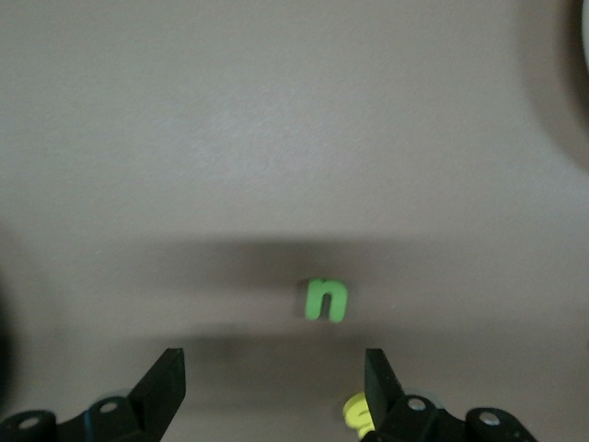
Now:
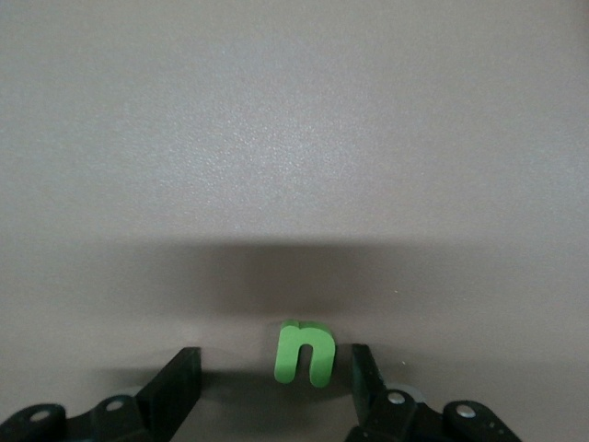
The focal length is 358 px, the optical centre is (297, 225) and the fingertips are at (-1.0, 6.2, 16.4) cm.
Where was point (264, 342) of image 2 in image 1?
[296, 292]
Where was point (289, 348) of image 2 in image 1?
[315, 295]
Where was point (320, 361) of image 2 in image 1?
[337, 304]
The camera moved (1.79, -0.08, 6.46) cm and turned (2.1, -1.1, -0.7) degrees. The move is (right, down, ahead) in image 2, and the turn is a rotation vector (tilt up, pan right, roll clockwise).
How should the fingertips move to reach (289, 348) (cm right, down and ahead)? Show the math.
In image 1: (315, 295)
Lens distortion: small
With the camera's turn undone = (315, 295) rotated by (-2.1, 1.1, 0.7) degrees = (321, 309)
Shift in y = 309 - 348 = -39 px
Pixels from centre = 309 - 225 = 84 px
Depth = (focal length * move down - pixels from centre * move ahead) / shift = (358 * (-0.08) - 84 * 6.46) / (-39) = (-28.64 - 542.64) / (-39) = -571.28 / (-39) = 14.6 cm
Right of the camera = (x - centre x) * depth / focal length = (289 - 297) * 14.6 / 358 = -0.3 cm
Down from the camera = (y - centre y) * depth / focal length = (348 - 225) * 14.6 / 358 = 5.0 cm
From the fingertips = (right, down, depth) - fingertips = (-0.3, 5.0, 14.6) - (-1.0, 6.2, 16.4) = (0.7, -1.2, -1.8) cm
Between the fingers? maybe
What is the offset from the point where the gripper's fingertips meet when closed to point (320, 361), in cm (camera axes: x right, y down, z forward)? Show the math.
In image 1: (337, 304)
Lens distortion: small
With the camera's turn undone = (337, 304) rotated by (-2.1, 1.1, 0.7) degrees = (343, 319)
Shift in y = 319 - 361 = -42 px
Pixels from centre = 319 - 225 = 94 px
Depth = (focal length * move down - pixels from centre * move ahead) / shift = (358 * (-0.08) - 94 * 6.46) / (-42) = (-28.64 - 607.24) / (-42) = -635.88 / (-42) = 15.1 cm
Right of the camera = (x - centre x) * depth / focal length = (320 - 297) * 15.1 / 358 = 1.0 cm
Down from the camera = (y - centre y) * depth / focal length = (361 - 225) * 15.1 / 358 = 5.7 cm
From the fingertips = (right, down, depth) - fingertips = (1.0, 5.7, 15.1) - (-1.0, 6.2, 16.4) = (2.0, -0.5, -1.3) cm
Between the fingers? maybe
